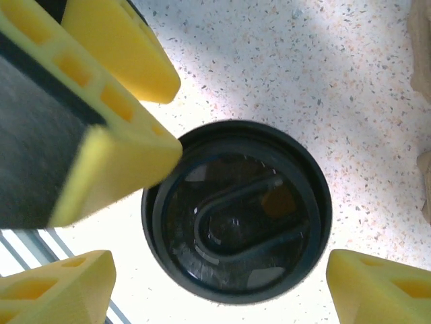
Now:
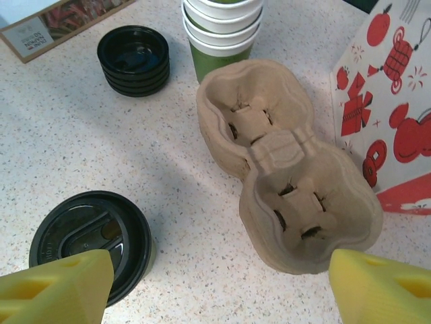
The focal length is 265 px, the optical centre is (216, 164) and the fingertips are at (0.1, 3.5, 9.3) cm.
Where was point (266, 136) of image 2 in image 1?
out of view
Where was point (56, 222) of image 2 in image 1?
[191, 177]
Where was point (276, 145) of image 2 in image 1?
out of view
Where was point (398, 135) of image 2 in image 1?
out of view
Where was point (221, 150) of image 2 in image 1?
out of view
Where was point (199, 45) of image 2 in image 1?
out of view
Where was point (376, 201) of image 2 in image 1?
out of view
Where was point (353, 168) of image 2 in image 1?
out of view
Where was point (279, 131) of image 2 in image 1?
out of view
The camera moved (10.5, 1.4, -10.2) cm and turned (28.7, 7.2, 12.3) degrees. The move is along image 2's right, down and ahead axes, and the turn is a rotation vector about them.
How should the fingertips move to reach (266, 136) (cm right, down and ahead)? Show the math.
In image 1: out of view, so can't triangulate
Depth by eye ≈ 24.7 cm
Right of the camera = (x - centre x) · depth / focal length = (266 - 216) · 24.7 / 265 = 4.7 cm
Down from the camera = (y - centre y) · depth / focal length = (136 - 164) · 24.7 / 265 = -2.6 cm
From the fingertips = (right, down, depth) - fingertips = (4.7, -2.6, 24.7) - (0.1, 3.5, 9.3) = (4.6, -6.1, 15.4) cm
Would closing now pinch that exact spot? no
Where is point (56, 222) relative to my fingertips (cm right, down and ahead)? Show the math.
In image 1: (191, 177)
Lens distortion: small
Corrected for the turn = (191, 177) rotated by (-28.7, -7.2, -12.3) degrees = (169, 338)
Shift in y = 338 - 222 = 116 px
Pixels from centre = 338 - 164 = 174 px
Depth = (focal length · move down - pixels from centre · move ahead) / shift = (265 · 1.4 - 174 · (-10.2)) / 116 = (371 - (-1774.8)) / 116 = 2145.8 / 116 = 18.5 cm
Right of the camera = (x - centre x) · depth / focal length = (56 - 216) · 18.5 / 265 = -11.2 cm
Down from the camera = (y - centre y) · depth / focal length = (222 - 164) · 18.5 / 265 = 4.0 cm
From the fingertips = (right, down, depth) - fingertips = (-11.2, 4.0, 18.5) - (0.1, 3.5, 9.3) = (-11.3, 0.5, 9.2) cm
Would closing now pinch that exact spot? no
